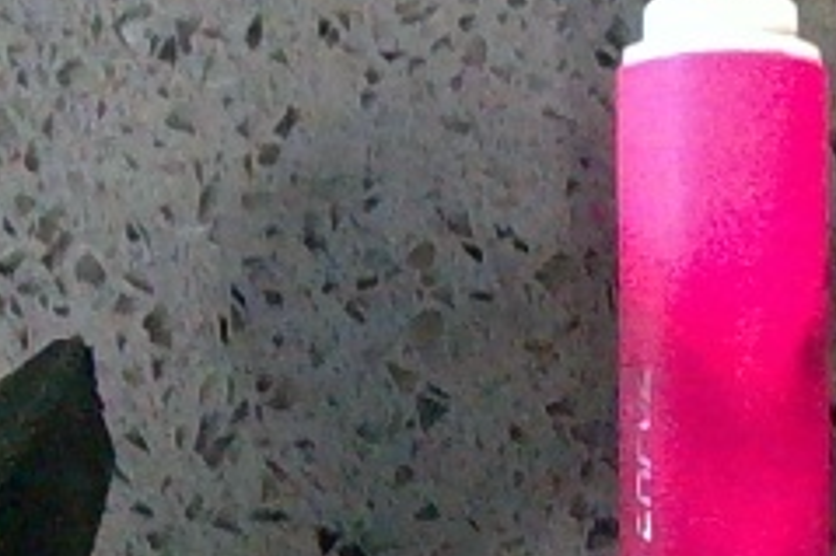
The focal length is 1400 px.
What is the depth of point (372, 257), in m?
0.112
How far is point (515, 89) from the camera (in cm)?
11.3
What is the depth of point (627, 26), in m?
0.112
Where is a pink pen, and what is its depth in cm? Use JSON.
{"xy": [722, 92], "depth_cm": 9.8}
